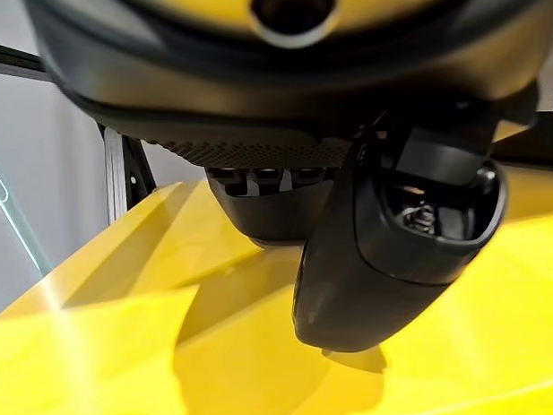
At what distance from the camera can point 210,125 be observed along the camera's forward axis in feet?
0.20

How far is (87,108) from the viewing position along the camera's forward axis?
0.211 ft

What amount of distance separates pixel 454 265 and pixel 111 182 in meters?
0.56

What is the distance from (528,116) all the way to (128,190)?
1.857ft

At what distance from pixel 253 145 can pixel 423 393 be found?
0.337 ft

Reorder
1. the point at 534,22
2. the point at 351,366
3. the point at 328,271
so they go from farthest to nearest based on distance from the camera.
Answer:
the point at 351,366
the point at 328,271
the point at 534,22

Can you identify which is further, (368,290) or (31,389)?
(31,389)

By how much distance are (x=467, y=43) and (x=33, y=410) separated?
0.14 m

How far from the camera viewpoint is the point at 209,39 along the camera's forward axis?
49 millimetres

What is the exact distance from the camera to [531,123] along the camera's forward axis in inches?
2.23

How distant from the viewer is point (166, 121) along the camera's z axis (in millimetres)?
63

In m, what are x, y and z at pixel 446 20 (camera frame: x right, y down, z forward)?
(0.026, -0.029, 0.042)

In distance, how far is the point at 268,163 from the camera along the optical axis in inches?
3.47

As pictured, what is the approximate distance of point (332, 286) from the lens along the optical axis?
6.8 cm

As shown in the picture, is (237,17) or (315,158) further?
(315,158)

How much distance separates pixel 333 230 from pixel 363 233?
0.01 metres

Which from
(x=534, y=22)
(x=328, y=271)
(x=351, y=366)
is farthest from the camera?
(x=351, y=366)

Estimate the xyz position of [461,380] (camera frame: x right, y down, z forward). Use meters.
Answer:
(0.068, 0.063, 0.094)

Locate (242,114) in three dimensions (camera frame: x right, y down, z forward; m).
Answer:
(-0.007, -0.019, 0.059)

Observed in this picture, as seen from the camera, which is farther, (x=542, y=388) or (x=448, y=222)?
(x=542, y=388)

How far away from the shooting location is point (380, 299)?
0.06 m

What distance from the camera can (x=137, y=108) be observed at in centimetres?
6.1
